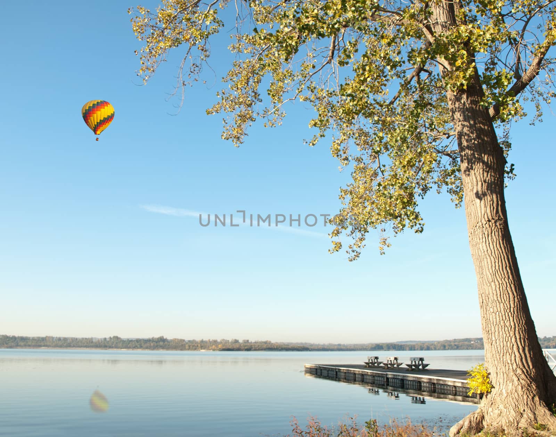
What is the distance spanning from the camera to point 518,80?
11055 mm

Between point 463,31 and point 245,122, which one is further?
point 245,122

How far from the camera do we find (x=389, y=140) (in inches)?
458

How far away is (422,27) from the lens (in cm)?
1016

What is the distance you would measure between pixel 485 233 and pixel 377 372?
22.6 metres

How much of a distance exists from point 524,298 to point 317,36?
6.82m

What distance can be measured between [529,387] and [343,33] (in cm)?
898

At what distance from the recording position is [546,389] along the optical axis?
859 cm

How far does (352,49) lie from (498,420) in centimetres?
860

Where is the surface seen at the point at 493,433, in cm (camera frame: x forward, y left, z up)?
(821, -391, -391)

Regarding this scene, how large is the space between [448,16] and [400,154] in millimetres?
3489

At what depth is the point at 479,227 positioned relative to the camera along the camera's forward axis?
9453mm

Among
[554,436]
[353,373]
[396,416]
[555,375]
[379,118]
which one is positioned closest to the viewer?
[554,436]

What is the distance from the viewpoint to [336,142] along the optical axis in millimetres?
13875

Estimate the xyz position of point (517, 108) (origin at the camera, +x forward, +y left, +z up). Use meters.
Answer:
(9.62, -5.10, 2.35)

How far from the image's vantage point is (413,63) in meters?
10.1

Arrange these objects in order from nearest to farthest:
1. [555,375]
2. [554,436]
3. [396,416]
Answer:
1. [554,436]
2. [555,375]
3. [396,416]

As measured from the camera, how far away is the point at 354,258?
14578 millimetres

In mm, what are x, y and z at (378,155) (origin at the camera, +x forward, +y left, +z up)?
(13797, -3057, 1923)

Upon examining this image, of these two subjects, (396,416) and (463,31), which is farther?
(396,416)

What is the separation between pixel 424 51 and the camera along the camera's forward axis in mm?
10031

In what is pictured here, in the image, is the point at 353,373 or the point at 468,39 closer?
the point at 468,39

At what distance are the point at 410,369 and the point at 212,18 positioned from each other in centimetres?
2563
